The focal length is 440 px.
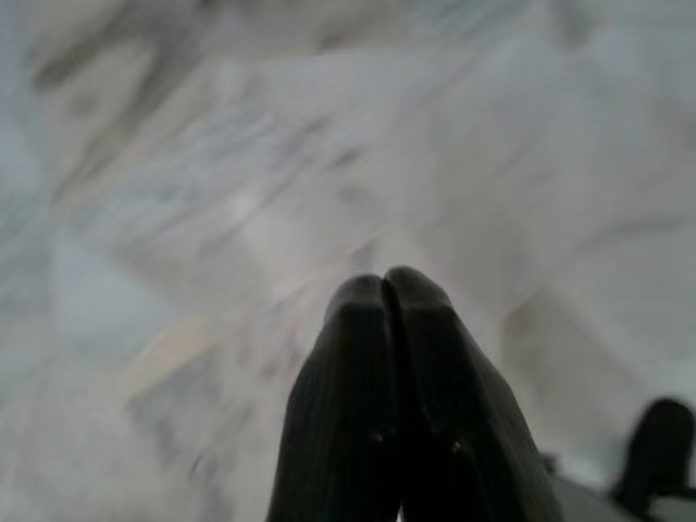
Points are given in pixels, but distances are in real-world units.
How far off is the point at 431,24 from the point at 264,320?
0.58m

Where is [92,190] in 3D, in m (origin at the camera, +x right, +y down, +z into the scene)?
(-0.461, -0.129, 0.774)

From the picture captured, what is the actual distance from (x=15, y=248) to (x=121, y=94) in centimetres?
33.7

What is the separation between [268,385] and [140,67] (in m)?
0.61

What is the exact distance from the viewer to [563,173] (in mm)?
716

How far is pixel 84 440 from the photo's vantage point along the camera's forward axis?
71.3cm

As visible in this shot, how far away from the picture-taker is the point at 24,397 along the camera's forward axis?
75.3cm

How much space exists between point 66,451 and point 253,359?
367 millimetres

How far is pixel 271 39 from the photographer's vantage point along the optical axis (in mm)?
782

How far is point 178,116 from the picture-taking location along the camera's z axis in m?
0.77

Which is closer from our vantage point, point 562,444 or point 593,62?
point 562,444

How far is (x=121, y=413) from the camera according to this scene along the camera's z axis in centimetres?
69.7

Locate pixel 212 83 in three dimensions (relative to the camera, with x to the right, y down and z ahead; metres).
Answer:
(-0.249, -0.321, 0.777)

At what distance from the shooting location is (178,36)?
794 millimetres

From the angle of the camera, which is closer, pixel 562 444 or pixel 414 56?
pixel 562 444

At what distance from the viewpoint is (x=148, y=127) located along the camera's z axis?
2.547 feet

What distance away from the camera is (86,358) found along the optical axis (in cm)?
73.2

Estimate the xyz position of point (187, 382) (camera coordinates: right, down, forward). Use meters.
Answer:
(-0.254, 0.184, 0.677)

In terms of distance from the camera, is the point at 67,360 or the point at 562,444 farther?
the point at 67,360

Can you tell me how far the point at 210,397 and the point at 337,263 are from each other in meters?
0.28

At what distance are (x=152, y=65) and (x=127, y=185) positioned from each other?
22.6cm
